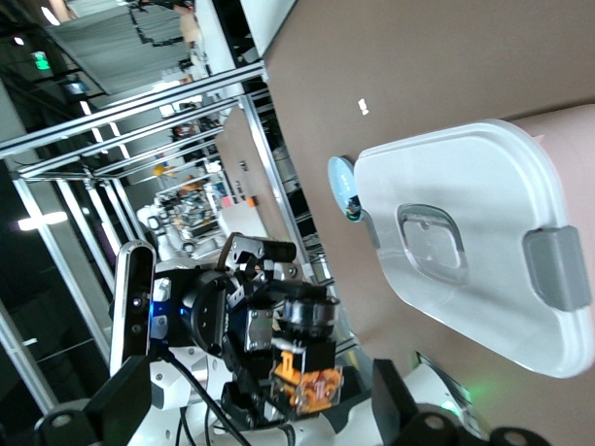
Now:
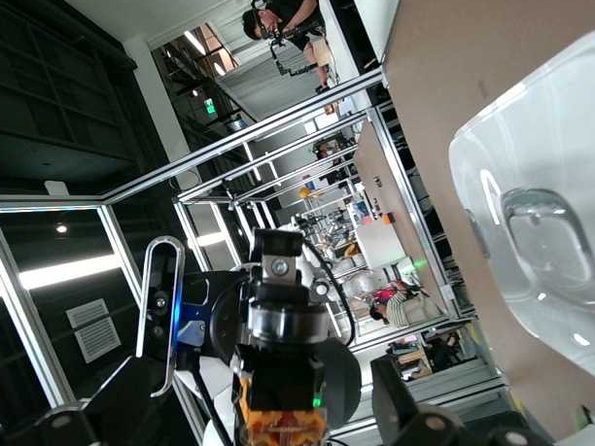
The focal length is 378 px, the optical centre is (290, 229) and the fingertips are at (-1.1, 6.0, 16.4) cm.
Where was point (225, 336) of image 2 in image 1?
[204, 326]
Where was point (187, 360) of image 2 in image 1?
[157, 353]
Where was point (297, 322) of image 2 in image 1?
[320, 311]
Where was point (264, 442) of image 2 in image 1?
[308, 394]
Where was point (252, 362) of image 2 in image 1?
[302, 341]
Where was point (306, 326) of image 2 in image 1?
[327, 313]
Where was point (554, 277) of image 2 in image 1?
[432, 264]
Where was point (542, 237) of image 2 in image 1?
[429, 238]
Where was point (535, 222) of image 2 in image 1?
[424, 227]
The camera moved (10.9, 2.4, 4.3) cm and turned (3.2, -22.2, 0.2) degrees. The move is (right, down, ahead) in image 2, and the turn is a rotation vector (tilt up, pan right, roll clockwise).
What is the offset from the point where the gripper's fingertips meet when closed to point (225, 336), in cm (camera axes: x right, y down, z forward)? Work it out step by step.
Same point in image 1: (204, 326)
Lens distortion: small
With the camera's turn undone = (204, 326) rotated by (-3.2, 22.2, -0.2) degrees = (353, 348)
Disparity in x = 353 - 225 = 128 px
Pixels from centre = 353 - 290 = 63 px
Depth = (focal length × move right - pixels from centre × move ahead) / disparity = (378 × 10.9 - 63 × 4.3) / 128 = (4120.2 - 270.9) / 128 = 3849.3 / 128 = 30.1 cm
Right of the camera = (x - centre x) × depth / focal length = (225 - 290) × 30.1 / 378 = -5.2 cm
Down from the camera = (y - centre y) × depth / focal length = (336 - 229) × 30.1 / 378 = 8.5 cm
Offset = (right, down, depth) - fingertips = (-5.2, 8.5, 30.1) - (-1.1, 6.0, 16.4) = (-4.1, 2.5, 13.7) cm
Between the fingers? no
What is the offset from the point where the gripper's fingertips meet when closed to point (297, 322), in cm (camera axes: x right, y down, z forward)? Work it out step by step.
Same point in image 1: (320, 311)
Lens distortion: small
With the camera's turn undone = (320, 311) rotated by (-3.2, 22.2, -0.2) degrees = (483, 344)
Disparity in x = 483 - 297 = 186 px
Pixels from centre = 483 - 290 = 193 px
Depth = (focal length × move right - pixels from centre × move ahead) / disparity = (378 × 10.9 - 193 × 4.3) / 186 = (4120.2 - 829.9) / 186 = 3290.3 / 186 = 17.7 cm
Right of the camera = (x - centre x) × depth / focal length = (297 - 290) × 17.7 / 378 = 0.3 cm
Down from the camera = (y - centre y) × depth / focal length = (322 - 229) × 17.7 / 378 = 4.4 cm
Offset = (right, down, depth) - fingertips = (0.3, 4.4, 17.7) - (-1.1, 6.0, 16.4) = (1.4, -1.6, 1.3) cm
Between the fingers? maybe
